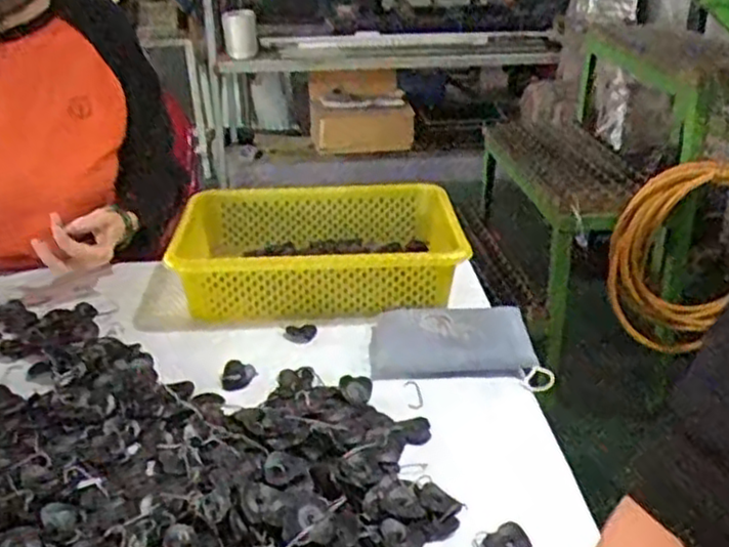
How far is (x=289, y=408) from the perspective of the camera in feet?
2.433

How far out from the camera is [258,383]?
819 millimetres

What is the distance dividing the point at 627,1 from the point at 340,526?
2.565 meters

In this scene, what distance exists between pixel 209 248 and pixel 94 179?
19.4 cm

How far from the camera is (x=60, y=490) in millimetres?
638

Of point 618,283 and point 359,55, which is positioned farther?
point 359,55

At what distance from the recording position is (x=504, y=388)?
31.23 inches

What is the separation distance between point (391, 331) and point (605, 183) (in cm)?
101.1

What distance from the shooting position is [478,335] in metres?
0.858

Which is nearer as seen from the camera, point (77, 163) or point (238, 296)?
point (238, 296)

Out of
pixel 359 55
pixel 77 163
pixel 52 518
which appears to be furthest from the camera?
pixel 359 55

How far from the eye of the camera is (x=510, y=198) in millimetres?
2120

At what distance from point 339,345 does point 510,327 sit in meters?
0.198

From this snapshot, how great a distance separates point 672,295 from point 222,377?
108.9 cm

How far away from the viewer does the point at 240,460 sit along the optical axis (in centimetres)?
65.8

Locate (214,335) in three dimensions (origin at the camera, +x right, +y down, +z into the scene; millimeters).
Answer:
(-174, 72, 898)

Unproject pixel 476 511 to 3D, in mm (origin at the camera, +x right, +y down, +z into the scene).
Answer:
(92, 194, 633)

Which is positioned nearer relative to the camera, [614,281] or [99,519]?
[99,519]

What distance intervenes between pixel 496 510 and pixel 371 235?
0.568m

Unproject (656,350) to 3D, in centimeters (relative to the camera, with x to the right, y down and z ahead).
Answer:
(60.1, 15.9, 159.2)

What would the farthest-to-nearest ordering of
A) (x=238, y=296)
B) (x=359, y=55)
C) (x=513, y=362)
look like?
(x=359, y=55) > (x=238, y=296) > (x=513, y=362)

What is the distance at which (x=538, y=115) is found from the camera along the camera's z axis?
2.815 metres

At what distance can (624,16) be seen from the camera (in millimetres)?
2704
